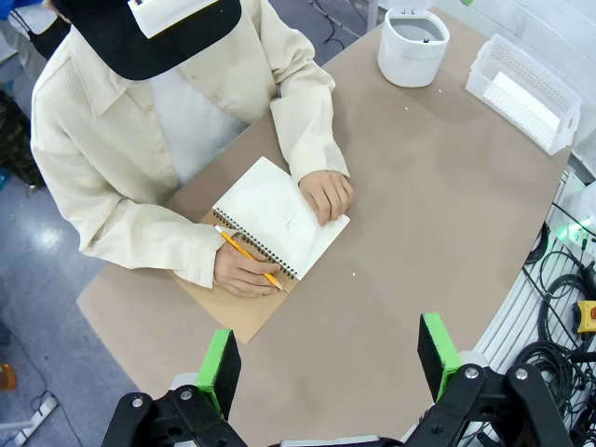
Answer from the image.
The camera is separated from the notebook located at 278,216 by 592 mm.
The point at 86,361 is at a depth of 1309 mm.
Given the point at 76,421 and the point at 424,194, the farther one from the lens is the point at 76,421.
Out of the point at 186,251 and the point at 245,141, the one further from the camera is the point at 245,141.
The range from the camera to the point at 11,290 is 1425 mm.
